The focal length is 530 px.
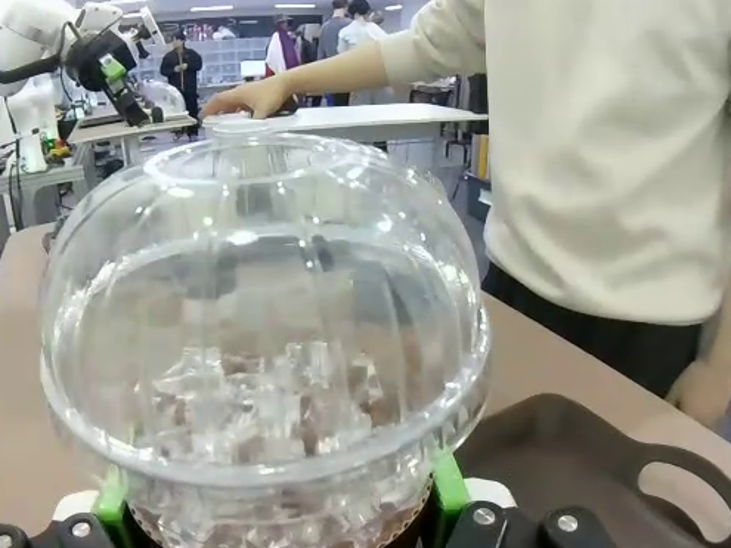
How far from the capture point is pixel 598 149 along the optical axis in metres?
0.527

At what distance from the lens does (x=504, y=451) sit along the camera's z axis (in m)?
0.369

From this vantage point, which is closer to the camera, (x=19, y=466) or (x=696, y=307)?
(x=19, y=466)

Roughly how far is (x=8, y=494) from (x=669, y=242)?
0.659 m

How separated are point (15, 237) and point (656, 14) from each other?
1026mm

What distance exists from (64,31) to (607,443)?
0.794 meters

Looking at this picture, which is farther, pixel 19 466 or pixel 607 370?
pixel 607 370

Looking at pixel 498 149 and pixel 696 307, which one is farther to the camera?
pixel 498 149

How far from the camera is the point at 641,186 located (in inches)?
19.99

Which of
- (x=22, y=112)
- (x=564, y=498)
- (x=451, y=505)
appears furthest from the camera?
(x=22, y=112)

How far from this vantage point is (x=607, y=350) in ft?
1.973

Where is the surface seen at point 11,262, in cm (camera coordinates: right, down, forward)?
(-56.5, -1.9, 72.7)

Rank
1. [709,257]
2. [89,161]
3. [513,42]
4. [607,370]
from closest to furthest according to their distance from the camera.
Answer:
1. [607,370]
2. [709,257]
3. [513,42]
4. [89,161]

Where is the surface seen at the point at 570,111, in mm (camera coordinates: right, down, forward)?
(225, -176, 537)

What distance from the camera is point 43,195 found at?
2348mm

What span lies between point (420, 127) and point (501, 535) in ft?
7.472

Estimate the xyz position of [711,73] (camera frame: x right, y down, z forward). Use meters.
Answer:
(0.349, -0.199, 0.432)

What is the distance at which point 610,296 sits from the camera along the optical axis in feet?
1.854

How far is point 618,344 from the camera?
591 millimetres

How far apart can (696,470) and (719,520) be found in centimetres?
4.3

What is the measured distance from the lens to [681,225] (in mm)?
510

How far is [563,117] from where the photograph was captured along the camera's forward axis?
547mm

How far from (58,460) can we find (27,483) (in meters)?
0.034
